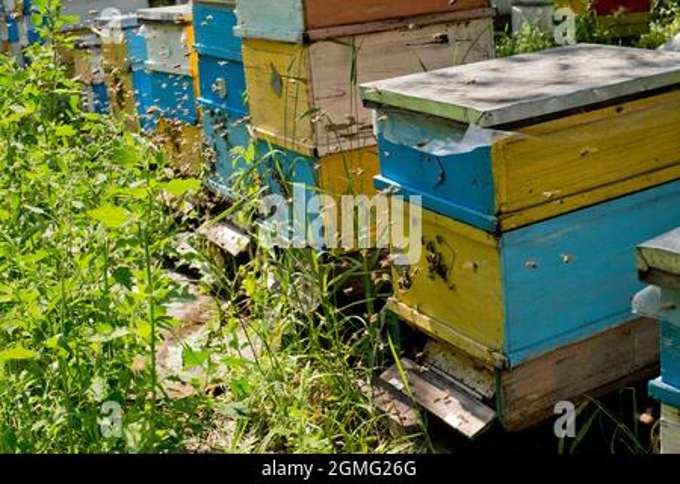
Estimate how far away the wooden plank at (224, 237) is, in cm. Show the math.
Opposite edges: (205, 223), (247, 251)
Real size ~ 22.5 cm
Apparent size = sqrt((247 - 205)**2 + (251 - 223)**2) = 50 px
Focal length ~ 980 px
Distance from the camera = focal length * real size / apparent size = 980 * 22.5 / 50 = 441.0 cm
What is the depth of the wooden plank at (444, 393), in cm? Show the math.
Opposite edges: (392, 365), (486, 428)
Real size ~ 32.6 cm
Apparent size = sqrt((486 - 392)**2 + (428 - 365)**2) = 113 px
Distance from the camera = focal length * real size / apparent size = 980 * 32.6 / 113 = 282.7 cm
